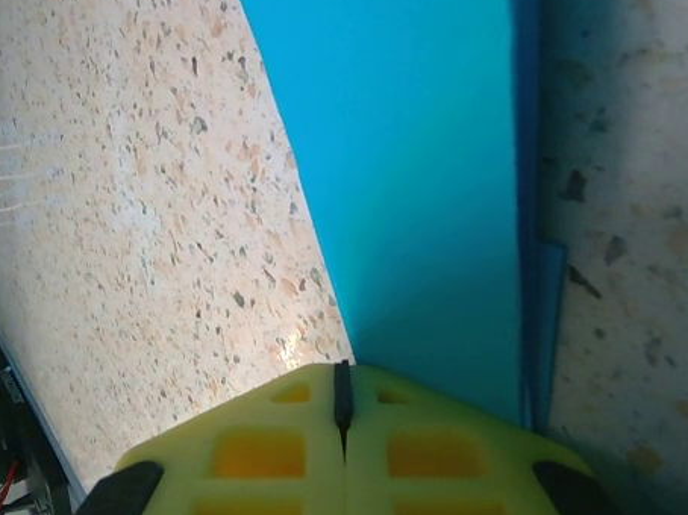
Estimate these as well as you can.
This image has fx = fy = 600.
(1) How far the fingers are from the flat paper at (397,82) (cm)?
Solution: The gap is 5.2 cm.
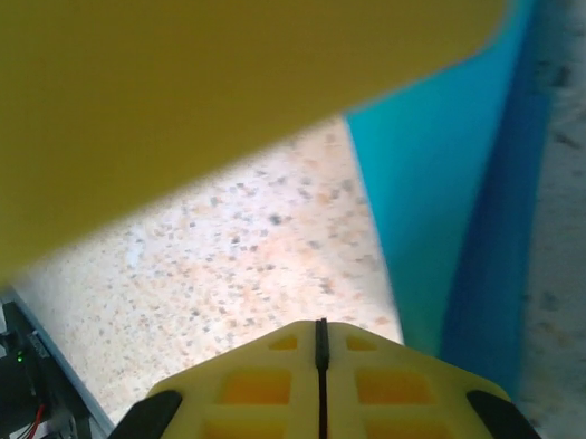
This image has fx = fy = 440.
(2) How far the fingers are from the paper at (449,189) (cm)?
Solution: The gap is 4.2 cm.
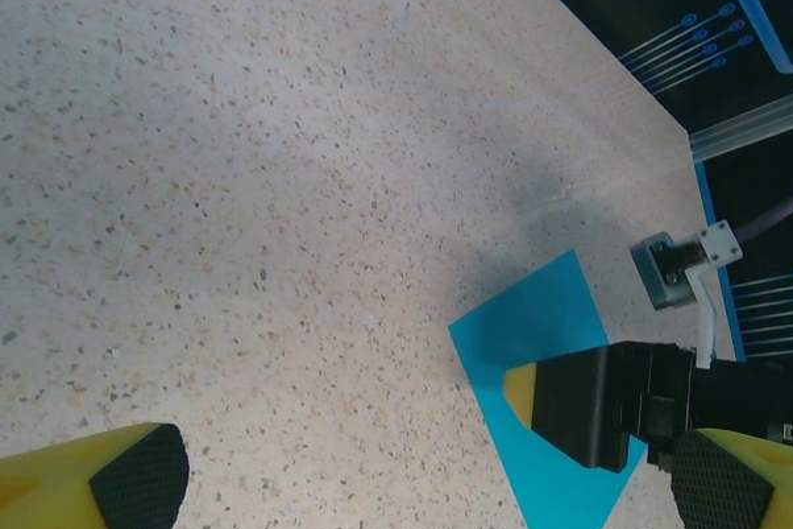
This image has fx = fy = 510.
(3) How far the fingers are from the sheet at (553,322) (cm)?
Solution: The gap is 32.5 cm.
